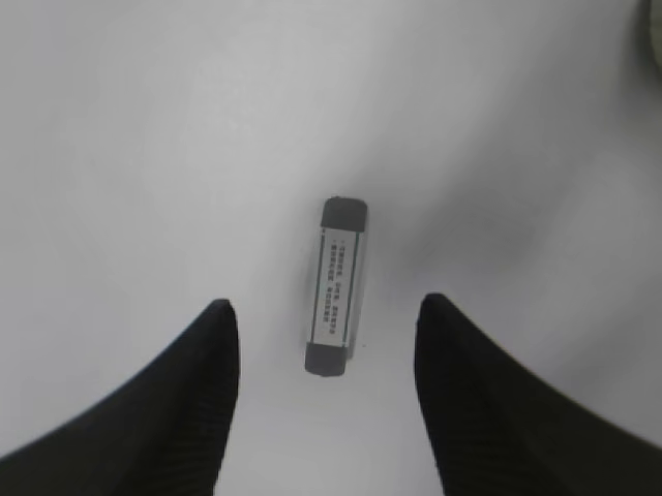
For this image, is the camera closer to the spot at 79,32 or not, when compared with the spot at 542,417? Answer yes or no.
no
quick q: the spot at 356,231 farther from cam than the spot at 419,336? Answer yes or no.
yes
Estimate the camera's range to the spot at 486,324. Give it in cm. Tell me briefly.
Roughly 19.2 cm from the viewpoint.
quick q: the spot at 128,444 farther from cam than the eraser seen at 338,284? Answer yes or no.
no
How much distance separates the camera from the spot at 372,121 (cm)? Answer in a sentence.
Its depth is about 17.3 cm.
